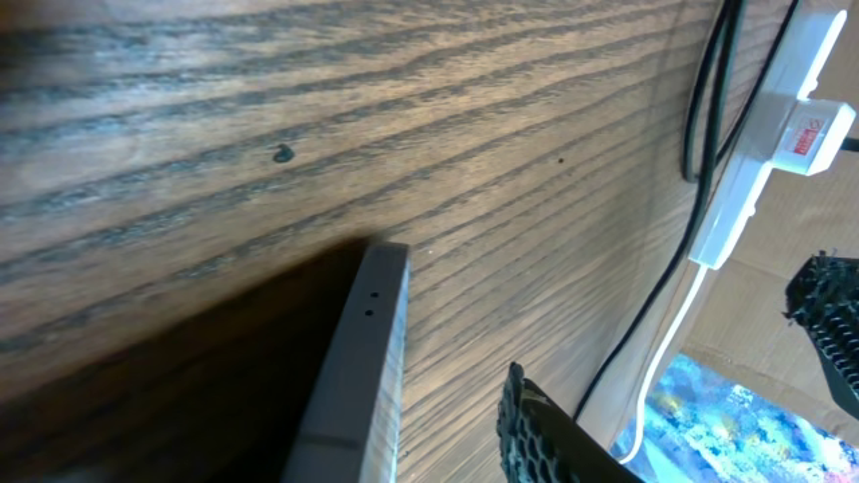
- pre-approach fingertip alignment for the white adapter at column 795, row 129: Right by 25.8 cm, up by 0.9 cm
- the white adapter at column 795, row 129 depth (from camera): 30.5 cm
